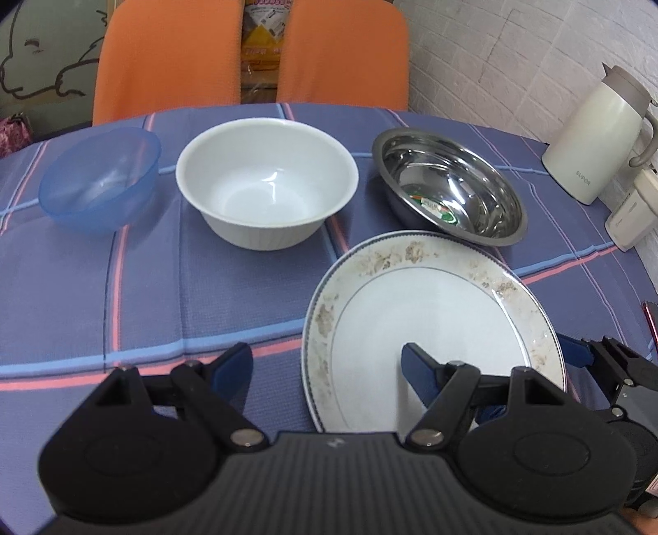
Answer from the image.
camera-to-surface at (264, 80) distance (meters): 0.821
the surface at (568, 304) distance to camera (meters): 0.239
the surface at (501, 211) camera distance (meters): 0.234
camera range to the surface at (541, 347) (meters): 0.174
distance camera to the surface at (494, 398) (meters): 0.085
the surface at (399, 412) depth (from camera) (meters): 0.152
